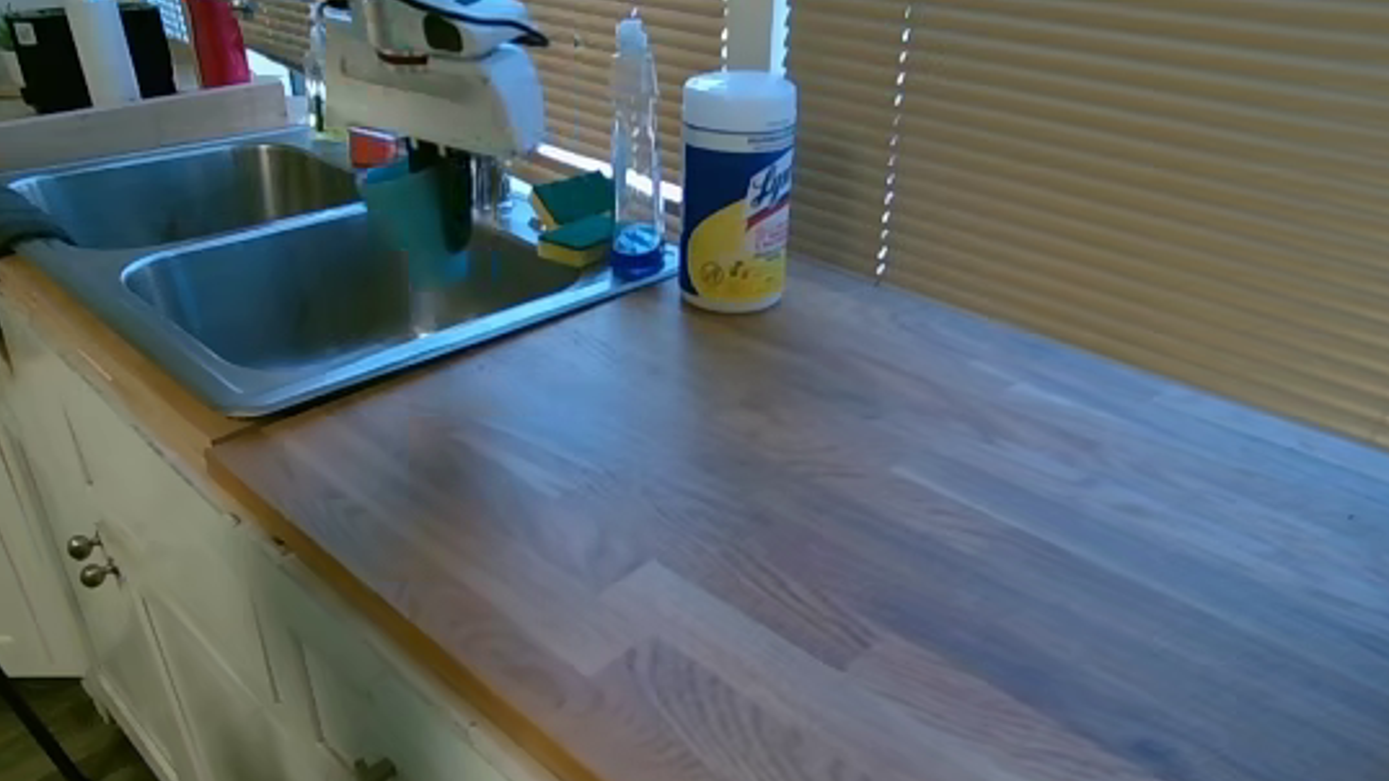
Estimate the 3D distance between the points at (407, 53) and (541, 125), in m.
0.109
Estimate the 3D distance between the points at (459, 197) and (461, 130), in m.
0.075
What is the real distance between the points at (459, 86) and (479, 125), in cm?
3.1
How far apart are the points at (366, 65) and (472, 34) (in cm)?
13.8
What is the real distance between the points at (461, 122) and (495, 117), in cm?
3.6
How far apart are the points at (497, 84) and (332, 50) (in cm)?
17.3
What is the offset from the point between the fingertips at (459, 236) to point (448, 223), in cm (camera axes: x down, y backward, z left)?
-0.6, 2.0, 0.5
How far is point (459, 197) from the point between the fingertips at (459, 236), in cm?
4.4
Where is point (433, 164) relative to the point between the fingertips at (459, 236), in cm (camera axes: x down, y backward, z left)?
-4.7, 5.1, 1.1
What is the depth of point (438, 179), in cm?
82.8
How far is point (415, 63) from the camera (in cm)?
74.8
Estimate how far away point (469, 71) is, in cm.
72.3
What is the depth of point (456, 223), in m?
0.850
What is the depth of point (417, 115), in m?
0.789
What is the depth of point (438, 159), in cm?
81.4
